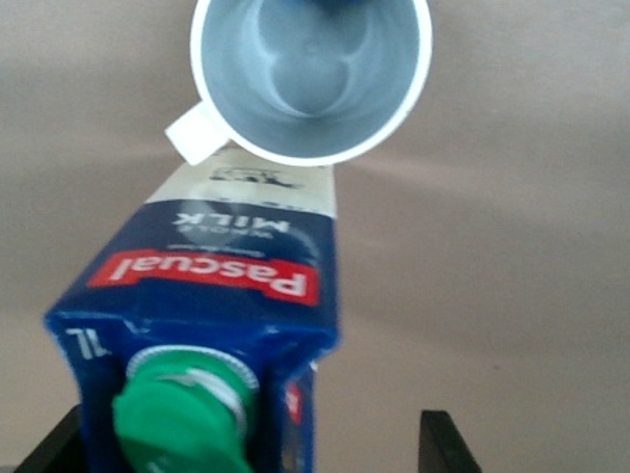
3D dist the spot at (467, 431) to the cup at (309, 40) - 261 millimeters
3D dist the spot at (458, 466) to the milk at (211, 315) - 64 millimeters
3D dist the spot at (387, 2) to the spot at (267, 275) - 152 millimeters
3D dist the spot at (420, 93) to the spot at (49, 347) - 270 millimeters
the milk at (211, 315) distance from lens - 111 millimeters
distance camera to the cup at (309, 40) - 274 millimeters
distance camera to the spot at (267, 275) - 128 millimeters
